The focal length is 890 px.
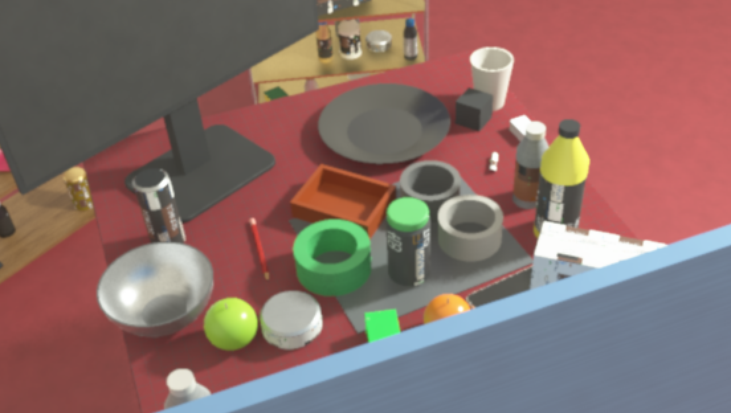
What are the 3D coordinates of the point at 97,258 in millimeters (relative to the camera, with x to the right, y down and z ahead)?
(-770, 151, 2569)

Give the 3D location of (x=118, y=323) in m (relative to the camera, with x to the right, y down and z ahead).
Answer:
(-0.336, 0.160, 1.215)

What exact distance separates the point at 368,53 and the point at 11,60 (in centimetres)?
182.3

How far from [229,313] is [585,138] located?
1.91 meters

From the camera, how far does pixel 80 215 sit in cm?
269.4

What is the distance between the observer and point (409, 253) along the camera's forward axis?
1263mm

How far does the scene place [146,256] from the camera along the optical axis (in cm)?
132.6

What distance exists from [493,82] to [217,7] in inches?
19.61

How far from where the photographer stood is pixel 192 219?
4.756 ft

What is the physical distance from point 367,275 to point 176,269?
0.936 ft

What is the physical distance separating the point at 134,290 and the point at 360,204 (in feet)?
1.25

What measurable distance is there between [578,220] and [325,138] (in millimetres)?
467

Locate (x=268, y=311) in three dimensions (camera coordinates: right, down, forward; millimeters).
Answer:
(-137, 148, 1251)

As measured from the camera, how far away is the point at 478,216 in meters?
1.40

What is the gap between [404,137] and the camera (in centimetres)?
158.0

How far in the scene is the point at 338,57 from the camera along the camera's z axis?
2.91 m

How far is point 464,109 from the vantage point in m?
1.57

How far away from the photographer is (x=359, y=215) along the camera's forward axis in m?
1.43
